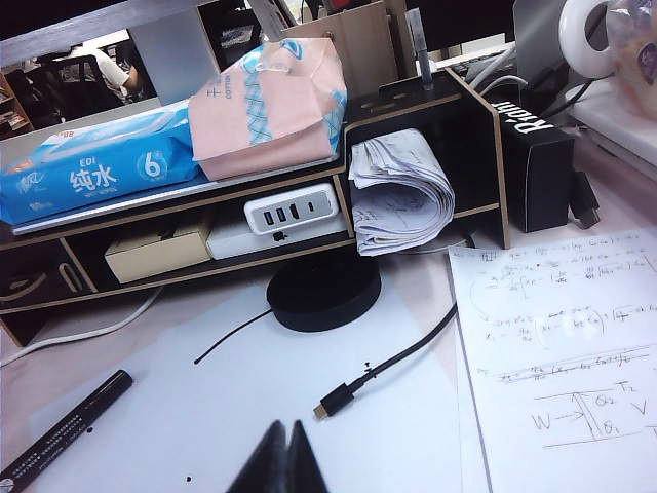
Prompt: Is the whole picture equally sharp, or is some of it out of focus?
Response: Most of the desk is reasonably clear, but the dark gripper tips at the bottom edge are blurry.

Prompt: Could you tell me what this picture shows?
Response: It shows a cluttered desk with a low wooden shelf holding wipes, tissues, rolled papers and a charger, with a black marker, a cable, a round black object and handwritten notes in front of it.

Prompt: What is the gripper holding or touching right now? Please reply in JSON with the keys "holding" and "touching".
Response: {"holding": null, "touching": null}

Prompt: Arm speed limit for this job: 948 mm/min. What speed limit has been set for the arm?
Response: The arm's speed limit is 948 mm/min.

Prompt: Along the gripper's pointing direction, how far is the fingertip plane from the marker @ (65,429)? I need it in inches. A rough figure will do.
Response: 6 inches

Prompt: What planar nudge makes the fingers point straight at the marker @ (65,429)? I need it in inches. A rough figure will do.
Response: Left by 7 inches and down by 8 inches

